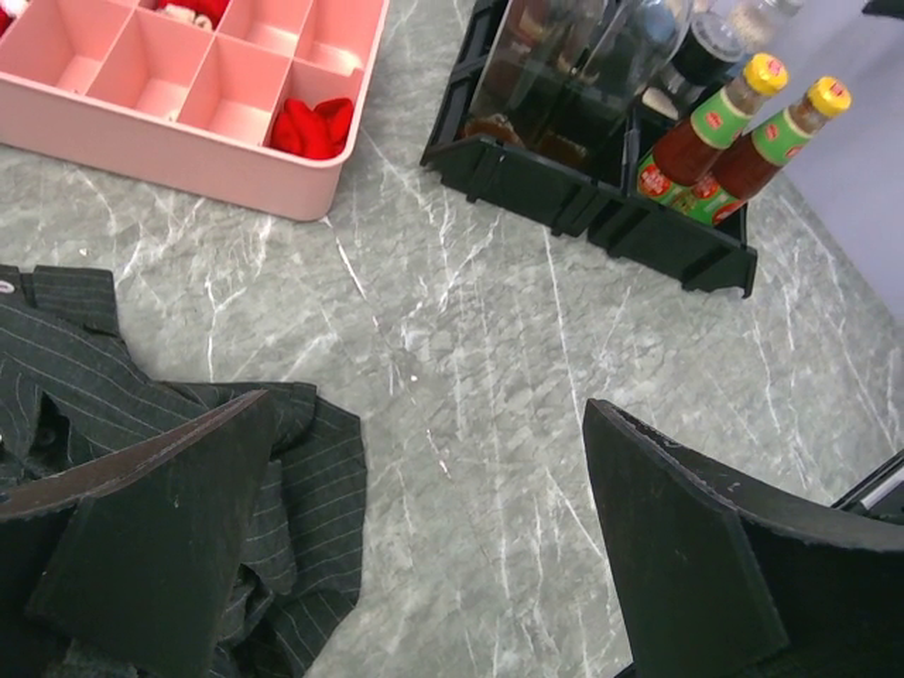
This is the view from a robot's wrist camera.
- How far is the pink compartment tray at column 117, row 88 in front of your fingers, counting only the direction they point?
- 0.329 m
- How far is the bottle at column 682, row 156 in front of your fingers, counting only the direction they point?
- 0.345 m
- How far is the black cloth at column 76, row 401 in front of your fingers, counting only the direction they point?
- 0.066 m
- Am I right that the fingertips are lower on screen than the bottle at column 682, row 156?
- yes
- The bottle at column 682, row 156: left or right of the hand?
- right
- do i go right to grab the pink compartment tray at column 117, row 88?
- no
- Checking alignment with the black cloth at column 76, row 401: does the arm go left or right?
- left
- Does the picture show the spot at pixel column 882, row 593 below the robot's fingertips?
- yes
